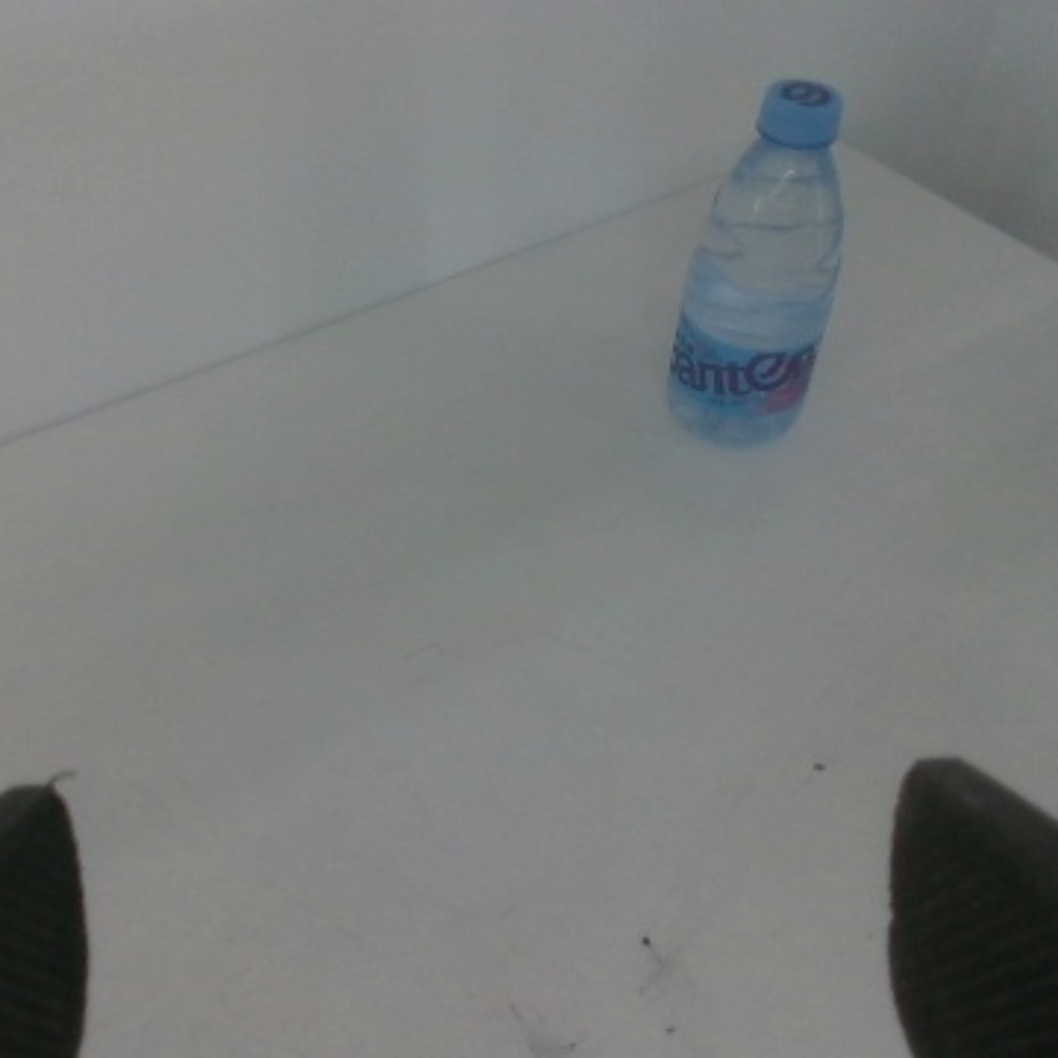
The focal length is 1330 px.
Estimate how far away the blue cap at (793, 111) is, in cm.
51.5
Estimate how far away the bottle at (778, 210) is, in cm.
59.4
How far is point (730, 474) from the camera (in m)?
0.615
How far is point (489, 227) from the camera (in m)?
0.741
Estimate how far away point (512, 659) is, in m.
0.538
